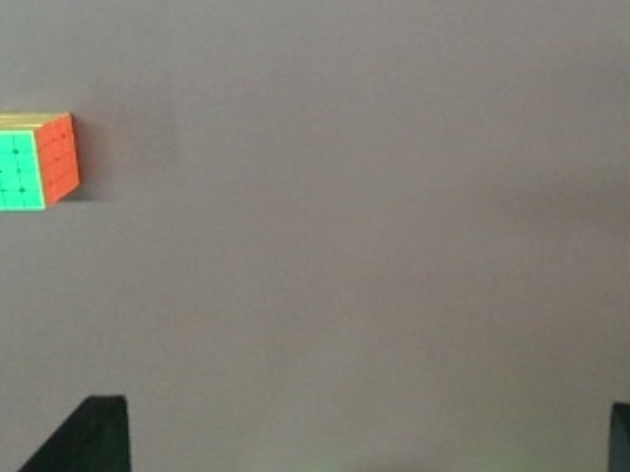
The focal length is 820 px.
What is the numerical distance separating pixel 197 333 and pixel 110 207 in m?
0.127

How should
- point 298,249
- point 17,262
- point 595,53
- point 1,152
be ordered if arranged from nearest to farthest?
1. point 595,53
2. point 1,152
3. point 298,249
4. point 17,262

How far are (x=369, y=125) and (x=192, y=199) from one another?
154 mm

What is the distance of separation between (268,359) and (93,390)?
157 millimetres

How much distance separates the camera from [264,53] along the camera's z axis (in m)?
0.611

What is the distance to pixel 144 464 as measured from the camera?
76.7 centimetres

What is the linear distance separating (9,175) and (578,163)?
419mm

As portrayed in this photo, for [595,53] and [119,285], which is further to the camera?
[119,285]

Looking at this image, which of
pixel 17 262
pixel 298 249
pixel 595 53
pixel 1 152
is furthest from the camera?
pixel 17 262

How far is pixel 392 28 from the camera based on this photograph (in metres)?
0.588

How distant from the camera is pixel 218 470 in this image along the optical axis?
75.8 centimetres

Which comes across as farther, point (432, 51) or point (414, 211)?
point (414, 211)

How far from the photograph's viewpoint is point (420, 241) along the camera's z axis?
25.46 inches

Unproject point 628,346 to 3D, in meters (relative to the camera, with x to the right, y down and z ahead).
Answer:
(0.255, 0.091, 0.652)

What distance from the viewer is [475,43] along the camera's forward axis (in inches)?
22.90

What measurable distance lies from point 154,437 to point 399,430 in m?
0.213

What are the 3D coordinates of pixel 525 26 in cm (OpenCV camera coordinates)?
(15.3, -15.2, 57.1)

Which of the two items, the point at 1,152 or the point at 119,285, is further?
the point at 119,285

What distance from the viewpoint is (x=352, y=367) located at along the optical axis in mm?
699

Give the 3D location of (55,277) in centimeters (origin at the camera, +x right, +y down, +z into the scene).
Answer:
(-21.0, 3.2, 71.0)

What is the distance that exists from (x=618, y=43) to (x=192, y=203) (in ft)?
1.151

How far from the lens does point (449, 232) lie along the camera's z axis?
25.21 inches

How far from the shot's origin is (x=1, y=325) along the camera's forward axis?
2.415ft
